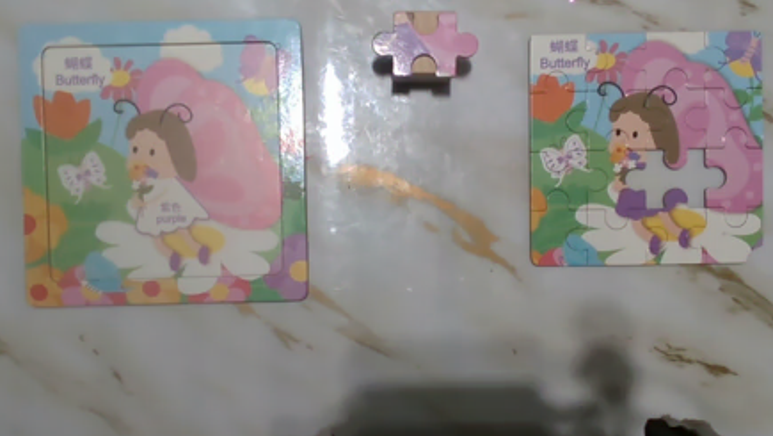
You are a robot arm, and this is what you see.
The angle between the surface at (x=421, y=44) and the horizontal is 2 degrees.
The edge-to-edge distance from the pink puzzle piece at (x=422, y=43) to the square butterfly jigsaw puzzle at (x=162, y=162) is 42 millimeters.
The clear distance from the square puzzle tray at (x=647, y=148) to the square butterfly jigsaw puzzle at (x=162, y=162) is 118 millimeters.
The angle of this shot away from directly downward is 3 degrees.
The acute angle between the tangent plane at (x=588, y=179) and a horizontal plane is 2 degrees.
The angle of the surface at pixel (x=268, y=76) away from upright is 89 degrees.
